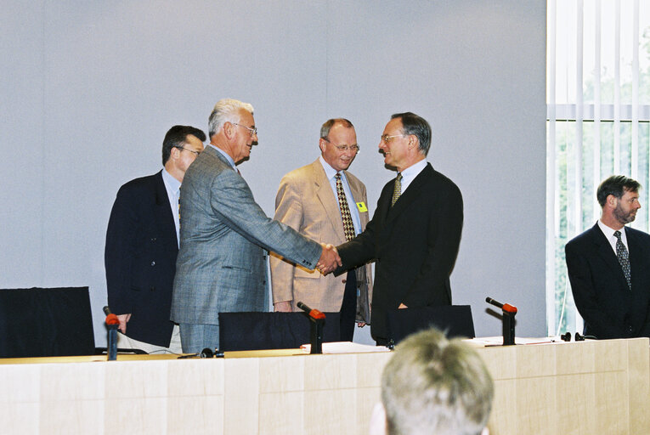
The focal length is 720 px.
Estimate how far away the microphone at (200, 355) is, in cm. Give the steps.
Edge pixels: (177, 356), (224, 355)
Physical span across the view ~ 16.4 cm
Span in the image = sqrt((224 - 177)**2 + (356 - 355)**2) = 47 px
Distance = focal length * physical span / span in the image = 720 * 16.4 / 47 = 251.2 cm
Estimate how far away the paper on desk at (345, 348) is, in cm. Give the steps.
Edge pixels: (299, 347), (388, 348)
Physical span across the view ~ 33.4 cm
Span in the image = sqrt((388 - 299)**2 + (348 - 347)**2) = 89 px
Distance = focal length * physical span / span in the image = 720 * 33.4 / 89 = 270.2 cm
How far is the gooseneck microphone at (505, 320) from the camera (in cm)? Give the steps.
Edge pixels: (490, 297), (509, 345)
Physical span across the view ~ 20.4 cm
Span in the image = sqrt((509 - 490)**2 + (345 - 297)**2) = 52 px
Distance = focal length * physical span / span in the image = 720 * 20.4 / 52 = 282.5 cm
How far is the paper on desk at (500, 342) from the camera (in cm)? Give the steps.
Edge pixels: (471, 344), (559, 339)
Physical span across the view ~ 36.3 cm
Span in the image = sqrt((559 - 471)**2 + (344 - 339)**2) = 88 px
Distance = focal length * physical span / span in the image = 720 * 36.3 / 88 = 297.0 cm
